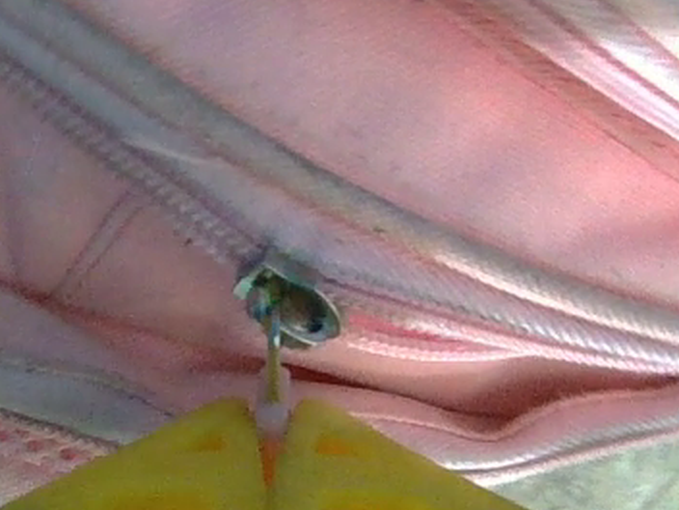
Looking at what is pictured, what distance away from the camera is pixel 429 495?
0.08 m

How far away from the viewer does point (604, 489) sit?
0.901ft

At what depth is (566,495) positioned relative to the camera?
0.27 metres

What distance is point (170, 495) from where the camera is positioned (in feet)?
0.24

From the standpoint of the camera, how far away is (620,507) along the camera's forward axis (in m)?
0.28
